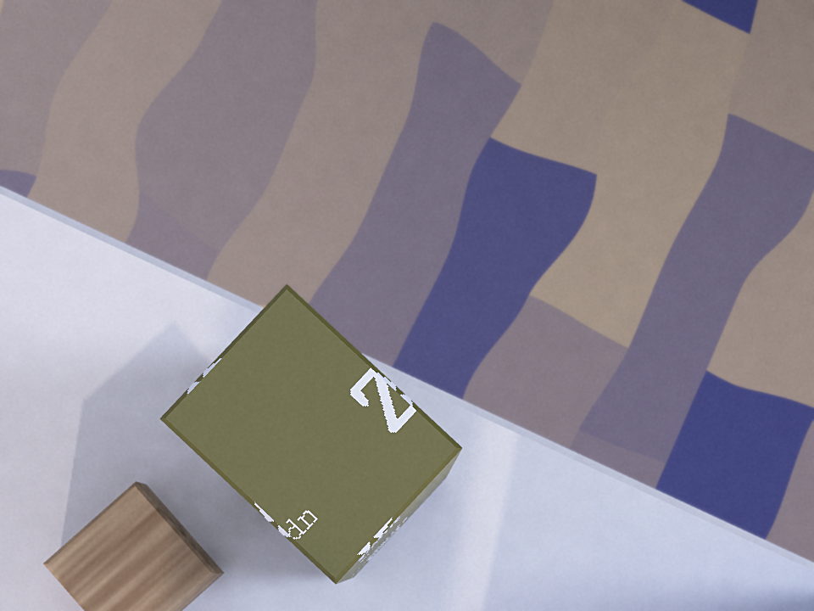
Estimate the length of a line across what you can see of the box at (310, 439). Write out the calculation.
Real size ≈ 3.3 cm
Opposite edges: (251, 503), (377, 369)
Apparent size = sqrt((377 - 251)^2 + (503 - 369)^2) = 184 px
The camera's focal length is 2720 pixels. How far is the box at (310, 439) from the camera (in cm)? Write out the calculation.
Depth = focal length * real size / apparent size = 2720 * 3.3 / 184 = 48.8 cm
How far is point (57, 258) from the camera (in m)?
0.682
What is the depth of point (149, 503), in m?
0.647
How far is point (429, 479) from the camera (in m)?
0.490
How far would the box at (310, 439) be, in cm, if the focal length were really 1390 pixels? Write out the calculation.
Depth = focal length * real size / apparent size = 1390 * 3.3 / 184 = 24.9 cm
